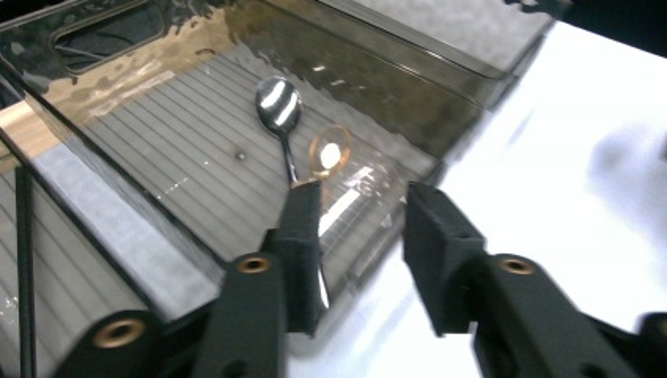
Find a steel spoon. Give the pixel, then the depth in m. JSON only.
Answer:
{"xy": [279, 111], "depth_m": 0.266}

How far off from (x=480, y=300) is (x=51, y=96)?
11.97 inches

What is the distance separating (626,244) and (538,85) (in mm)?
165

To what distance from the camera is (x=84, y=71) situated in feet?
0.830

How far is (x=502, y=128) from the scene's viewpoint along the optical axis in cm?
28.9

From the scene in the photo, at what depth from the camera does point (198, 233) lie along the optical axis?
21.6 centimetres

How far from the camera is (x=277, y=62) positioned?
28.7 centimetres

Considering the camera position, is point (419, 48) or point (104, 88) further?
point (104, 88)

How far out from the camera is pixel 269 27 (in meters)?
0.262

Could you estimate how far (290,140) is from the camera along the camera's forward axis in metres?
0.264

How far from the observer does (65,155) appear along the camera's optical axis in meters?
0.244

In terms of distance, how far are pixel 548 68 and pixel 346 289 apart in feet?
1.105

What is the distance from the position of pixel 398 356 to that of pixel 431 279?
0.123 m

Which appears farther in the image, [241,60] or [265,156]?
[241,60]

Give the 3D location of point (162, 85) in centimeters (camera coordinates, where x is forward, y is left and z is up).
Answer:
(29.1, 14.6, 8.9)

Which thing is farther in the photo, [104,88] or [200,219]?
[104,88]

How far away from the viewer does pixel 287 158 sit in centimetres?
25.3

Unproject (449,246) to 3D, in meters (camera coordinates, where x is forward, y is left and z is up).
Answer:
(0.073, -0.025, -0.012)
